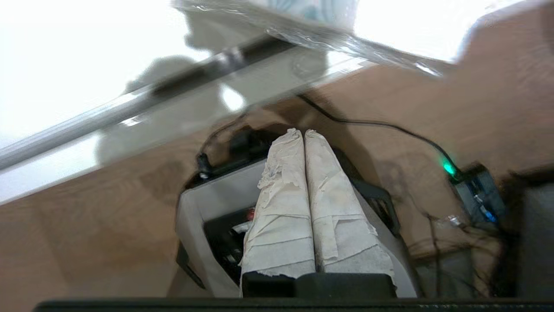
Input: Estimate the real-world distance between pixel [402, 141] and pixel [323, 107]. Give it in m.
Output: Approximately 0.252 meters.
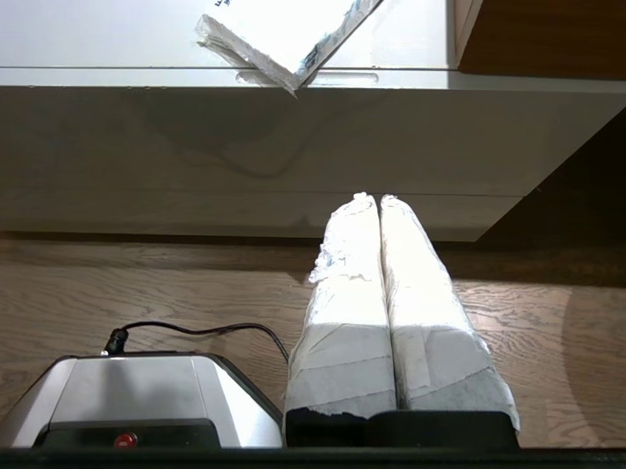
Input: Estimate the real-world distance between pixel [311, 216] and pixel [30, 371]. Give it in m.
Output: Approximately 0.711 meters.
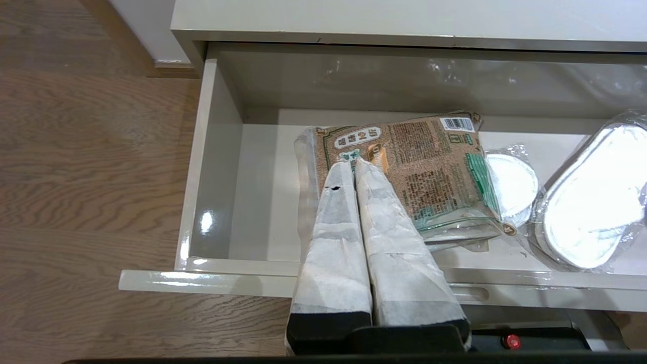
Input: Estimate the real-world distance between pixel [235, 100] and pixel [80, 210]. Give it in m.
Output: Approximately 0.744 meters.
